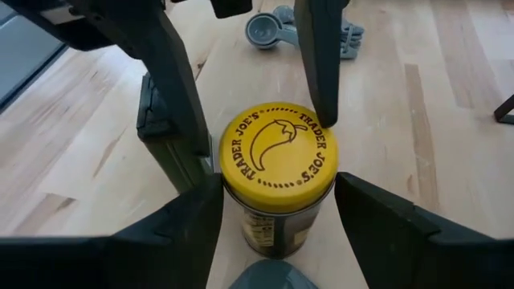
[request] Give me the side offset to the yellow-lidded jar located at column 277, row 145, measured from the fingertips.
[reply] Left 0.1 inches.
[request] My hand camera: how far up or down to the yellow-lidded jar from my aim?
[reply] Up 0.8 inches.
